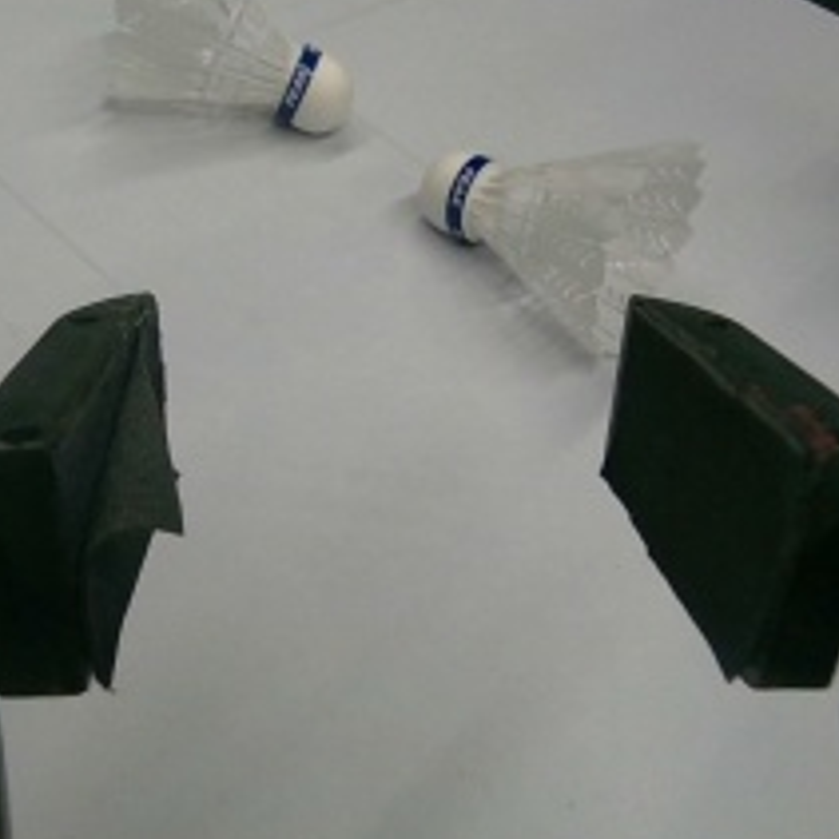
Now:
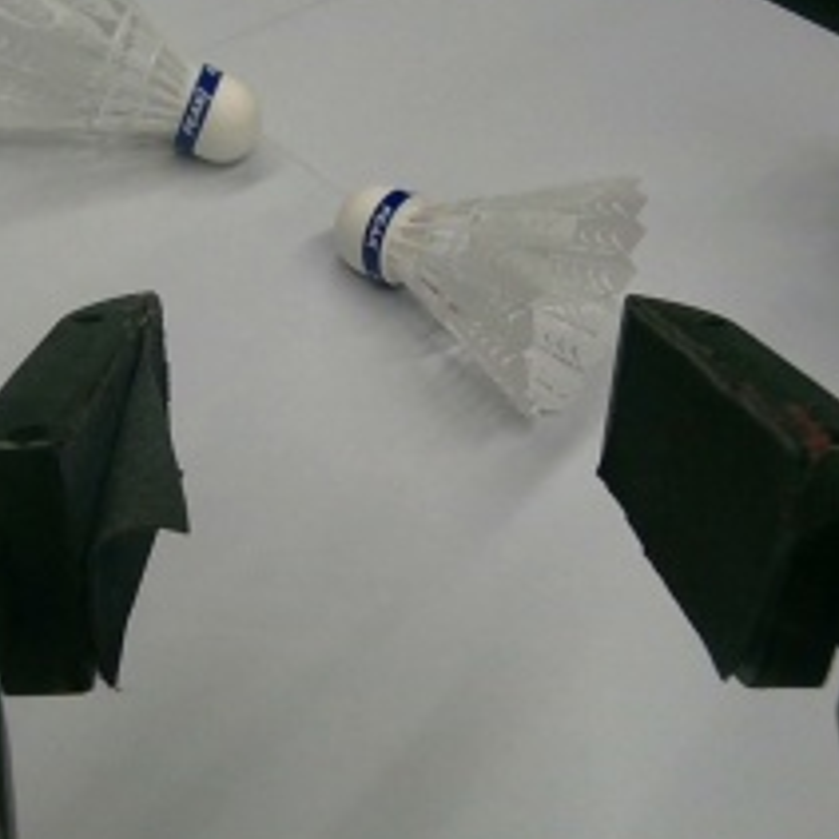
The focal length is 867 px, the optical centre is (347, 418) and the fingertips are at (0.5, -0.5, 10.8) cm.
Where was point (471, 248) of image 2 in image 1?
[547, 202]
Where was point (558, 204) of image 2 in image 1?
[627, 162]
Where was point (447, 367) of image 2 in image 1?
[519, 314]
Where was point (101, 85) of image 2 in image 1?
[215, 60]
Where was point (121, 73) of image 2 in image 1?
[232, 50]
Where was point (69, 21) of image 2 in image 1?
[194, 1]
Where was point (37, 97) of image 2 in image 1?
[161, 68]
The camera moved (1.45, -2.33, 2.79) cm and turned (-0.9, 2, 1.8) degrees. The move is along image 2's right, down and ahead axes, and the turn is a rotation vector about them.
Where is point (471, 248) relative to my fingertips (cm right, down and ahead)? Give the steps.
Same point in image 1: (547, 202)
Lens distortion: small
Corrected for the turn = (547, 202) rotated by (0.9, -2, -1.8) degrees = (509, 183)
Parallax in y = 183 − 248 = -65 px
Pixels from centre = 183 − 418 = -235 px
Depth = (focal length × move down − pixels from centre × move ahead) / parallax = (867 × (-2.33) − (-235) × 2.79) / (-65) = (-2020.11 − (-655.65)) / (-65) = -1364.46 / (-65) = 21.0 cm
Right of the camera = (x − centre x) × depth / focal length = (471 − 347) × 21.0 / 867 = 3.0 cm
Down from the camera = (y − centre y) × depth / focal length = (248 − 418) × 21.0 / 867 = -4.1 cm
From the fingertips = (right, down, depth) − fingertips = (3.0, -4.1, 21.0) − (0.5, -0.5, 10.8) = (2.5, -3.6, 10.2) cm
Would closing now pinch that exact spot? no
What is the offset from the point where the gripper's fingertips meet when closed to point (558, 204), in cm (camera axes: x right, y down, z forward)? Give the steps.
Same point in image 1: (627, 162)
Lens distortion: small
Corrected for the turn = (627, 162) rotated by (0.9, -2, -1.8) degrees = (587, 142)
Parallax in y = 142 − 204 = -62 px
Pixels from centre = 142 − 418 = -276 px
Depth = (focal length × move down − pixels from centre × move ahead) / parallax = (867 × (-2.33) − (-276) × 2.79) / (-62) = (-2020.11 − (-770.04)) / (-62) = -1250.07 / (-62) = 20.2 cm
Right of the camera = (x − centre x) × depth / focal length = (558 − 347) × 20.2 / 867 = 4.9 cm
Down from the camera = (y − centre y) × depth / focal length = (204 − 418) × 20.2 / 867 = -5.0 cm
From the fingertips = (right, down, depth) − fingertips = (4.9, -5.0, 20.2) − (0.5, -0.5, 10.8) = (4.4, -4.5, 9.4) cm
Would closing now pinch that exact spot? no
